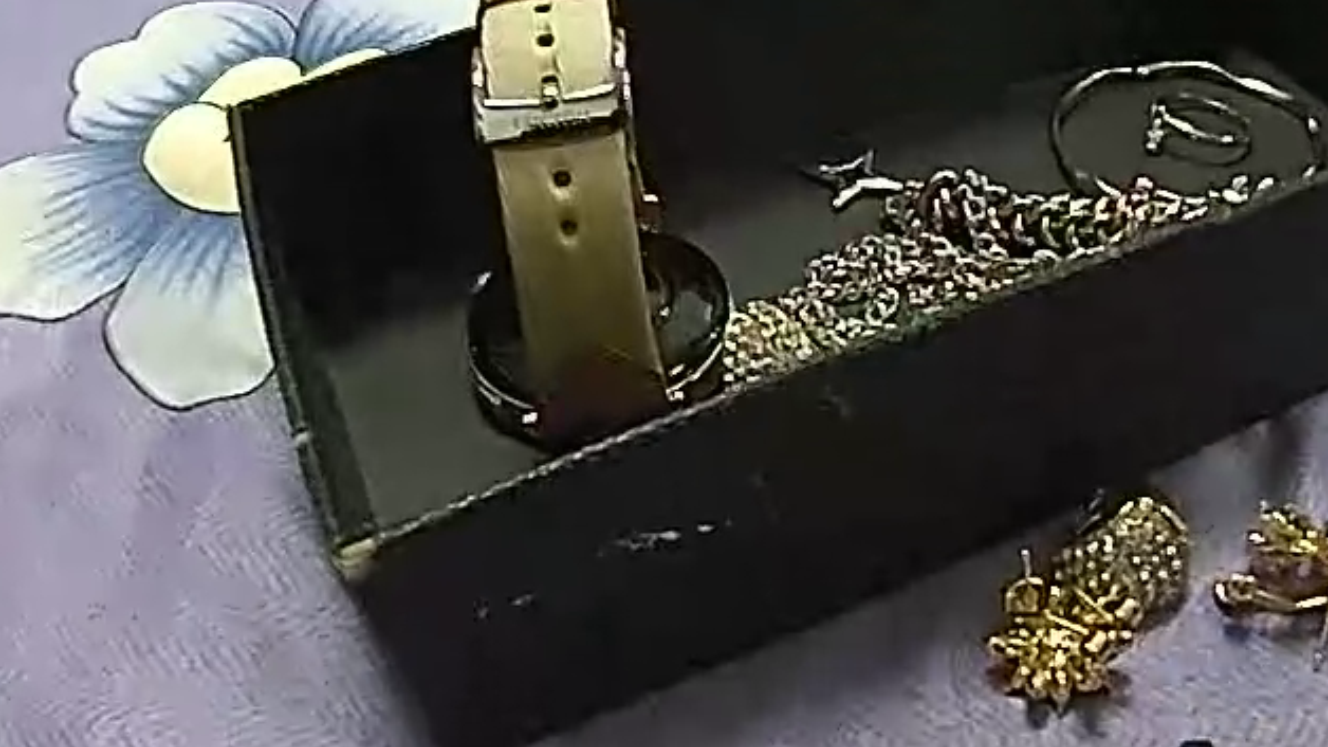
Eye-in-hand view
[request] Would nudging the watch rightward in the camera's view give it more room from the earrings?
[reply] no
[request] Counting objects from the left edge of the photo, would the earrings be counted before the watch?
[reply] no
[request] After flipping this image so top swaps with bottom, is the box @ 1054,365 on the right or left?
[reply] right
